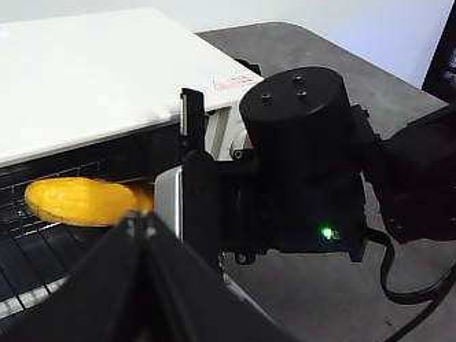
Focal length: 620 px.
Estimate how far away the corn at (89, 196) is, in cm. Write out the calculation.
Actual span ≈ 3.5 cm
Endpoints: (89, 179), (89, 225)
Span in the image = 225 − 179 = 46 px
Distance from the camera = focal length × actual span / span in the image = 620 × 3.5 / 46 = 47.2 cm
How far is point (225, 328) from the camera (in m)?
0.08
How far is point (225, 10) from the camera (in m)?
1.13
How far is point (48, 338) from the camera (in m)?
0.08
